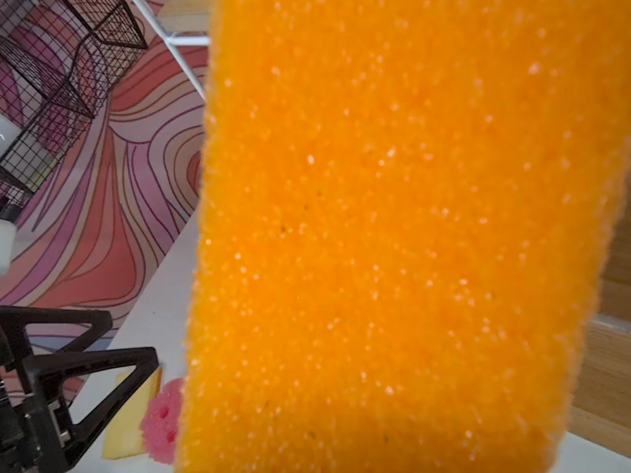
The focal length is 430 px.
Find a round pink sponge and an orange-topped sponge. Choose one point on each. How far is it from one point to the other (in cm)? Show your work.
Round pink sponge: at (161, 446), depth ≈ 54.8 cm
Orange-topped sponge: at (425, 115), depth ≈ 6.6 cm
Gap in the image plane ≈ 33.7 cm
Depth gap = 54.8 - 6.6 = 48.2 cm
Straight-line distance = √(gap in the image plane² + depth gap²) = √(33.7² + 48.2²) = 58.8 cm
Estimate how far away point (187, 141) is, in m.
0.843
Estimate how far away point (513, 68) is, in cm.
6.3
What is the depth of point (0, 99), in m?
0.576
